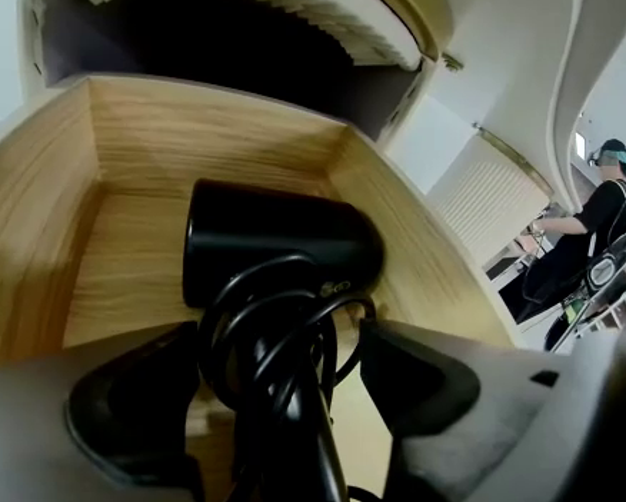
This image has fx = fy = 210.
how far away is the surface at 380,195 from the surface at 480,232
Answer:
55.5 centimetres
Give me the depth of the surface at 412,242.
Answer:
13.2 centimetres
From where this photo was taken, how far away is the black hair dryer near 277,239?
Answer:
10.9 centimetres
Distance of the surface at 480,232 from the lens?
Answer:
52.4 centimetres
The surface at 380,195 — depth?
Answer:
14.9 centimetres
